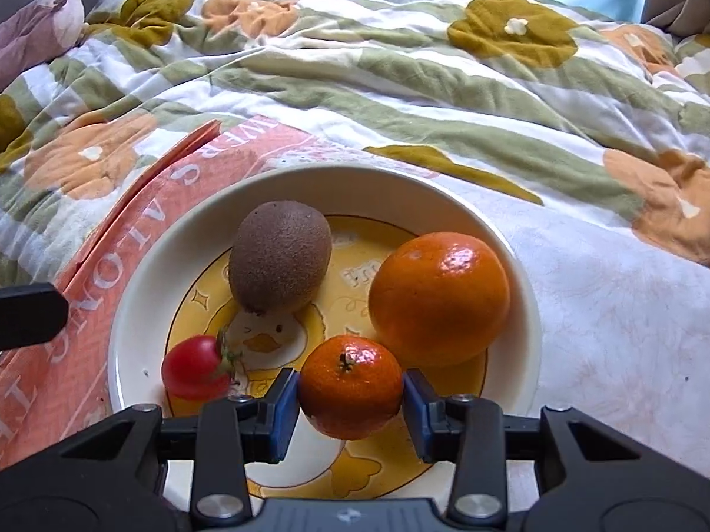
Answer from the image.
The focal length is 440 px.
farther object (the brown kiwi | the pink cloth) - the pink cloth
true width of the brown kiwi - 4.7 cm
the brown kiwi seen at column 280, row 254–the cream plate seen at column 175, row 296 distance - 7.0 cm
